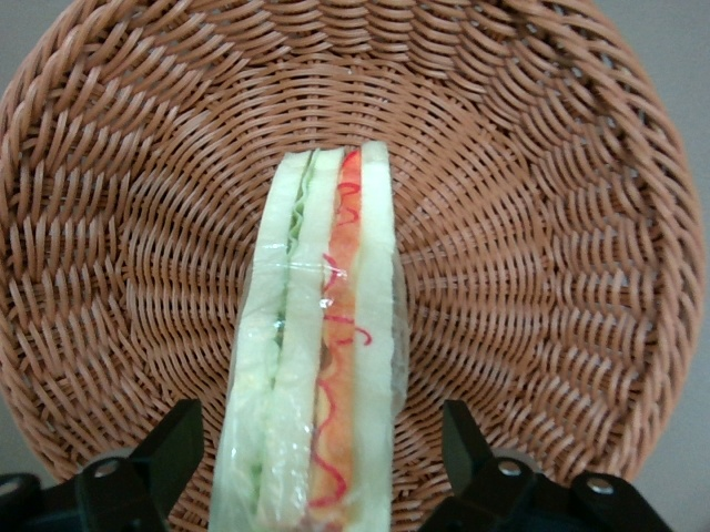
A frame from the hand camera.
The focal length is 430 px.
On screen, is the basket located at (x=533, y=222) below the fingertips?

No.

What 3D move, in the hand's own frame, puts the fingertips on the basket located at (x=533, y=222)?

Right 3.7 inches, then up 2.7 inches, then forward 1.9 inches.

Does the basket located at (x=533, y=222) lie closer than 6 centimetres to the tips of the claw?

no

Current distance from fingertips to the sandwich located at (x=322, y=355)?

1.7 inches.

